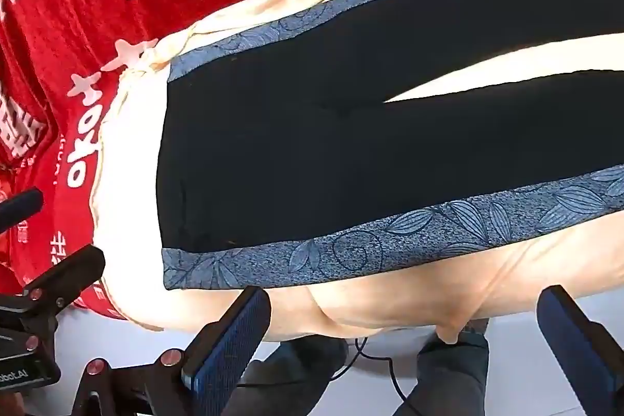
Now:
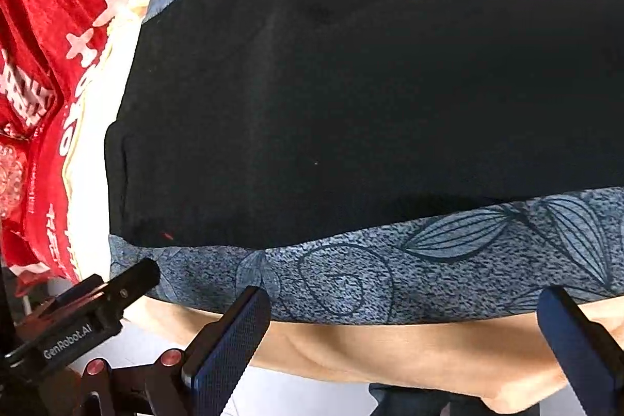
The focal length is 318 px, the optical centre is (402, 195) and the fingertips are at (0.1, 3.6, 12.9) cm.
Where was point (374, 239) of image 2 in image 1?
[372, 227]
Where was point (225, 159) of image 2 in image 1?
[277, 191]
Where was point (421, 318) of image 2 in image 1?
[397, 265]
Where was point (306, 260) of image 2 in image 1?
[338, 241]
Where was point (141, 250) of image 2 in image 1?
[201, 255]
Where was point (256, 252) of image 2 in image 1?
[307, 241]
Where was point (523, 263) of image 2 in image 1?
[442, 232]
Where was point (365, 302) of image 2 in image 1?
[368, 260]
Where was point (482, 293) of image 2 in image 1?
[425, 249]
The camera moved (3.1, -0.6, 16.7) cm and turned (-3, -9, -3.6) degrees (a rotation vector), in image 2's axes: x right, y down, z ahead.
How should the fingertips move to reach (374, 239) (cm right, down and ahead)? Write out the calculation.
Same point in image 1: (372, 227)
Lens distortion: small
With the camera's turn undone = (372, 227) rotated by (3, 9, 3.6) degrees = (421, 210)
Shift in x = 421 - 374 = 47 px
Pixels from centre = 421 - 402 = 19 px
Depth = (focal length * move right - pixels from centre * move ahead) / shift = (318 * 3.1 - 19 * 16.7) / 47 = (985.8 - 317.3) / 47 = 668.5 / 47 = 14.2 cm
Right of the camera = (x - centre x) * depth / focal length = (374 - 402) * 14.2 / 318 = -1.3 cm
Down from the camera = (y - centre y) * depth / focal length = (239 - 195) * 14.2 / 318 = 2.0 cm
From the fingertips = (right, down, depth) - fingertips = (-1.3, 2.0, 14.2) - (0.1, 3.6, 12.9) = (-1.4, -1.6, 1.3) cm
Between the fingers? no
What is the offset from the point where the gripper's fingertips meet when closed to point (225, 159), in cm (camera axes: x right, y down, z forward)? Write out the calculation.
Same point in image 1: (277, 191)
Lens distortion: too large to triangulate
Estimated depth: about 17.7 cm
Right of the camera: about -11.1 cm
Down from the camera: about -2.3 cm
From the fingertips = (right, down, depth) - fingertips = (-11.1, -2.3, 17.7) - (0.1, 3.6, 12.9) = (-11.2, -5.9, 4.8) cm
Between the fingers? no
